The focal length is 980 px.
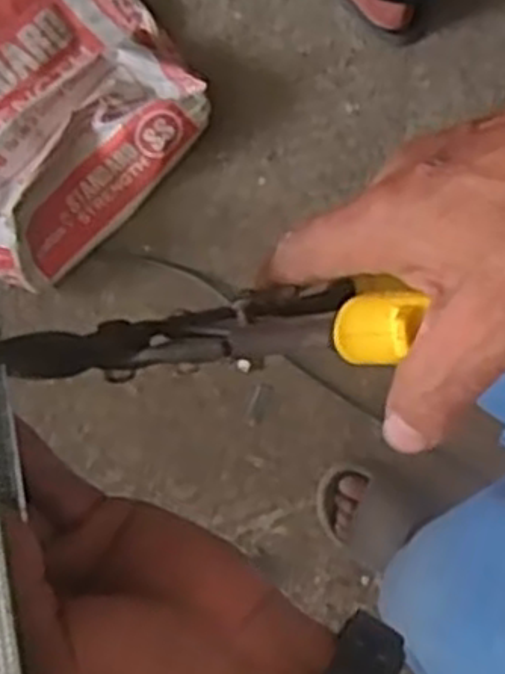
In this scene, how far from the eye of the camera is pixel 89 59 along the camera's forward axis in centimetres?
137.5

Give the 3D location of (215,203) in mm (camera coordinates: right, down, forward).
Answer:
(-54, -194, 1412)

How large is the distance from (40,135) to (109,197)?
129 mm

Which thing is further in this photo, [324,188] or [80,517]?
[324,188]

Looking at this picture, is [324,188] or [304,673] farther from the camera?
[324,188]

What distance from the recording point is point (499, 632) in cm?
59.5

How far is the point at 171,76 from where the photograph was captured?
1.386m

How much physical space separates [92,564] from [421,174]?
0.194 metres

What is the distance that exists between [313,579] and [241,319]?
108.8 centimetres

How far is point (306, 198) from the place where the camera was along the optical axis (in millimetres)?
1426

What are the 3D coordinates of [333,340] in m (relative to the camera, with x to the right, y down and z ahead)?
(0.026, 0.001, 0.322)

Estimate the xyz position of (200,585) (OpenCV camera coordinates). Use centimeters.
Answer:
(-1.9, 9.1, 36.3)

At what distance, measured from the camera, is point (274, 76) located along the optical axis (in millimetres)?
1437

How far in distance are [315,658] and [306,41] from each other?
123.3 centimetres

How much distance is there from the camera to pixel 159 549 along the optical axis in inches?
14.76

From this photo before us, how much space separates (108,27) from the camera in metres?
1.425

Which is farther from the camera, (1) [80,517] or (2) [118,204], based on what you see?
(2) [118,204]

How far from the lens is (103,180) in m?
1.380

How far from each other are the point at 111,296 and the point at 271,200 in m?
0.271

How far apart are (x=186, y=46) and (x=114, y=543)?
1.169 metres

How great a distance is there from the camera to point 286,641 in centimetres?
35.7
